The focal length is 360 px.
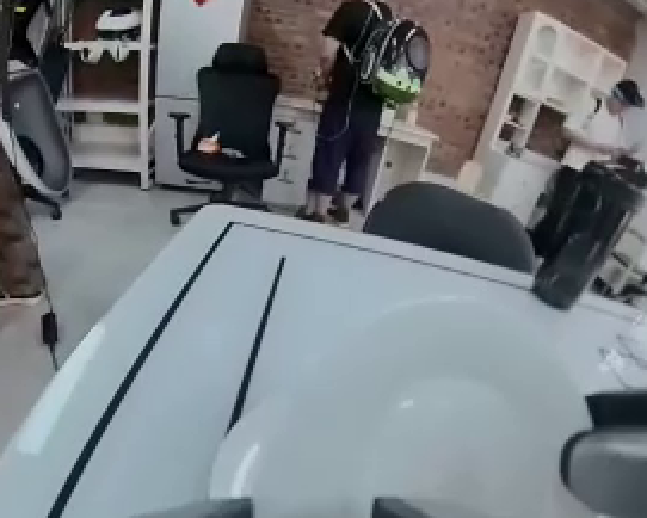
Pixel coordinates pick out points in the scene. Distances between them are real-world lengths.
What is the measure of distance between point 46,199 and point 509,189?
3.198 meters

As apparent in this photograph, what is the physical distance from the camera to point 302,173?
2639 mm

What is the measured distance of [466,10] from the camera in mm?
2575

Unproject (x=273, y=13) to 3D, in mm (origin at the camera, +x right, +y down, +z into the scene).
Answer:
(-365, -1904, 2564)

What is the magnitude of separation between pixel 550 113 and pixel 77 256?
3.585 m

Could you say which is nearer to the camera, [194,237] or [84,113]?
[194,237]

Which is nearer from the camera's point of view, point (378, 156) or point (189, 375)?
point (189, 375)

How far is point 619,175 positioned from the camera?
359 mm

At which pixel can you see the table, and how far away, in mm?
[132,428], 187 mm

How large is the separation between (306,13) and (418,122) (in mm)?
1251

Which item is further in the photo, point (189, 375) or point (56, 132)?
point (56, 132)

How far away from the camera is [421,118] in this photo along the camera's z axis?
2.989 m

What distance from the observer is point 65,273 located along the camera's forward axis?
1537mm

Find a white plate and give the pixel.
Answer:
(433,390)

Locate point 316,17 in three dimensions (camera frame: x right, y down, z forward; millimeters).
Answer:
(-43, -1868, 2598)

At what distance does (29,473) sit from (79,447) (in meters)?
0.033

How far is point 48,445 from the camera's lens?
0.527ft

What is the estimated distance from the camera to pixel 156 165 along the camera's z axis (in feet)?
8.053

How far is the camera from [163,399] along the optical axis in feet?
0.691
